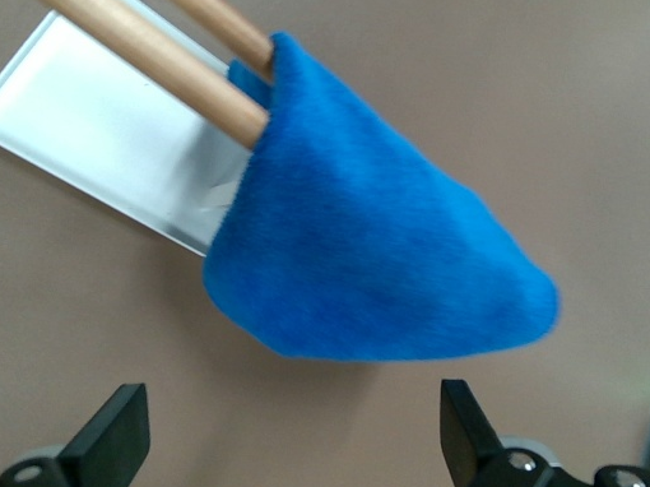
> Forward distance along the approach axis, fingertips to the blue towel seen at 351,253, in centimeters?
2.9 cm forward.
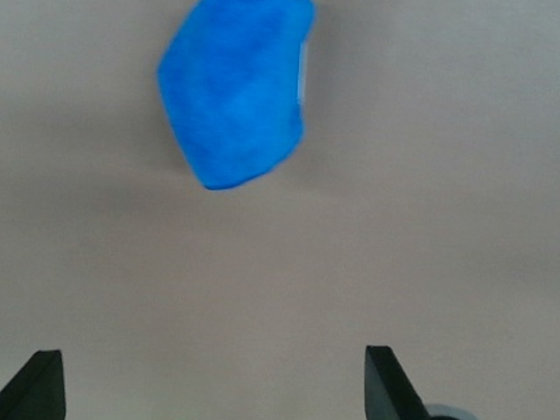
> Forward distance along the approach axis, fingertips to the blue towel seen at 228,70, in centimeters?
26.6 cm forward.
